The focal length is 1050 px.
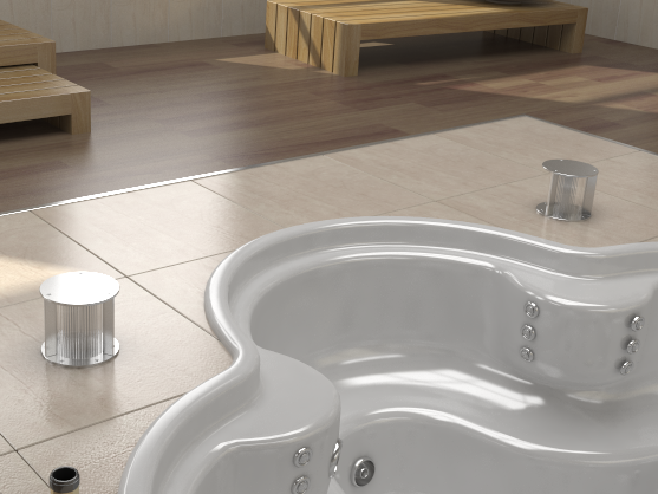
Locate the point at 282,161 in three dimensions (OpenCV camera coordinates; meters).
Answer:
(-0.14, -0.26, 3.21)

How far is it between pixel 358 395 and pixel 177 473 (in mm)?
1020

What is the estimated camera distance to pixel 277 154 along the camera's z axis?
3282mm

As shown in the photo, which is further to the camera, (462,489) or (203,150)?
(203,150)

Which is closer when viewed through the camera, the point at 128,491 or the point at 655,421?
the point at 128,491

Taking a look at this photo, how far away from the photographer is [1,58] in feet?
11.5

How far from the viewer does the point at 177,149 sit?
10.7ft

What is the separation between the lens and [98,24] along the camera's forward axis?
4.53 m

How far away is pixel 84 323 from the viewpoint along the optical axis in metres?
1.95

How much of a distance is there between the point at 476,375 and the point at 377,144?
3.21 feet

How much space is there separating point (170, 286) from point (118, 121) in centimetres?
136

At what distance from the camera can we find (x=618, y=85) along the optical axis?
4.52 m

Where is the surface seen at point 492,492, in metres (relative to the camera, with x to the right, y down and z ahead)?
(0.40, 0.60, 2.63)

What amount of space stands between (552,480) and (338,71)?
2.27 meters

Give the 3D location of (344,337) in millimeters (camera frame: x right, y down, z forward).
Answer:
(39, 235, 2761)

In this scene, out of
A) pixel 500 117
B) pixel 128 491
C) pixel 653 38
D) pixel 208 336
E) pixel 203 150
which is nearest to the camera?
pixel 128 491

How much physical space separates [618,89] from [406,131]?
129 centimetres

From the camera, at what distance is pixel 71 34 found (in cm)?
446

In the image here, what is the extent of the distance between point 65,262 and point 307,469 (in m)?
0.81

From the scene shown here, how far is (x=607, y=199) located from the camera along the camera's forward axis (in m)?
3.09

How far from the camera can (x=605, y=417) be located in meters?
2.68

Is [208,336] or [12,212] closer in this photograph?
[208,336]

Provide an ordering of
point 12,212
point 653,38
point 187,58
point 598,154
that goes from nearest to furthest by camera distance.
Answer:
1. point 12,212
2. point 598,154
3. point 187,58
4. point 653,38
